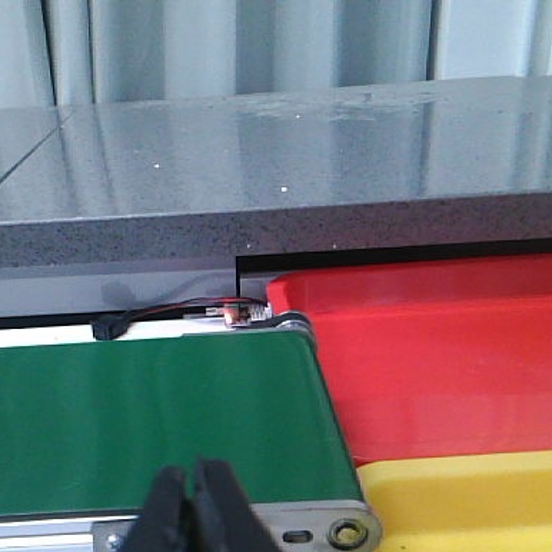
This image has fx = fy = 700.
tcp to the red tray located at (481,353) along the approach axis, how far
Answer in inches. Looks like 14.2 in.
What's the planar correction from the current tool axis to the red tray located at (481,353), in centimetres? It's 20.8 cm to the right and 12.2 cm down in the gripper's frame.
